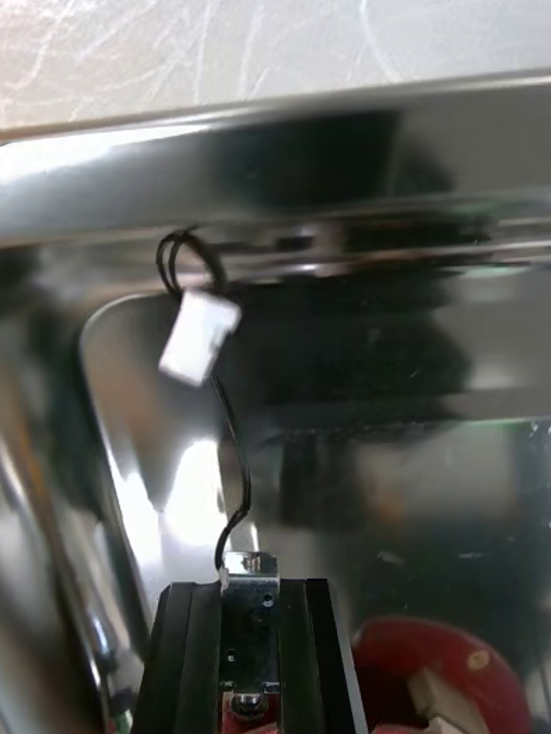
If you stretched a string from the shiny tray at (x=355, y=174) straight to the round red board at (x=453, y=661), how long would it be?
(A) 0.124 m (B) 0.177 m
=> A
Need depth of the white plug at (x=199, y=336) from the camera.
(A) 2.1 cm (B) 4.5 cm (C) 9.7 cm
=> C
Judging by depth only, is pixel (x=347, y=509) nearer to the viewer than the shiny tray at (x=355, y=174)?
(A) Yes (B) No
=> B
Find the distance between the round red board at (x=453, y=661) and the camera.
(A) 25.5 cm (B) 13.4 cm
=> B
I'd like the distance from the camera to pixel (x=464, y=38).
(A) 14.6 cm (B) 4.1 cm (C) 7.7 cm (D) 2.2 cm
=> C
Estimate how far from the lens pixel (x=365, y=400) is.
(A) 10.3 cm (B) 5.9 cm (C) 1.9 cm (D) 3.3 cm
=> A
